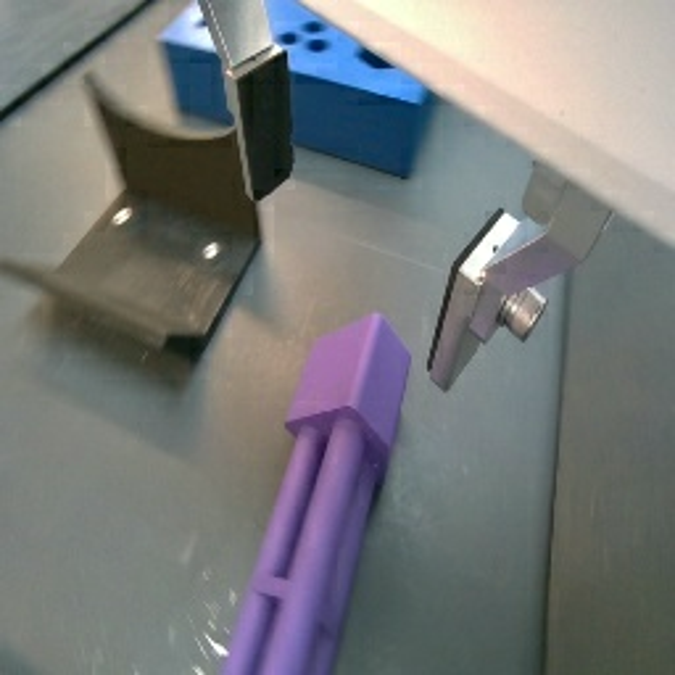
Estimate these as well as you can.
The distance from the camera to the spot at pixel (125, 148) comes out to 29.0 cm.
Between the spot at pixel (341, 412) and the spot at pixel (325, 196), the one more in the foreground is the spot at pixel (341, 412).
The offset in depth of the spot at pixel (433, 249) relative to the spot at pixel (417, 439) is 7.0 cm.
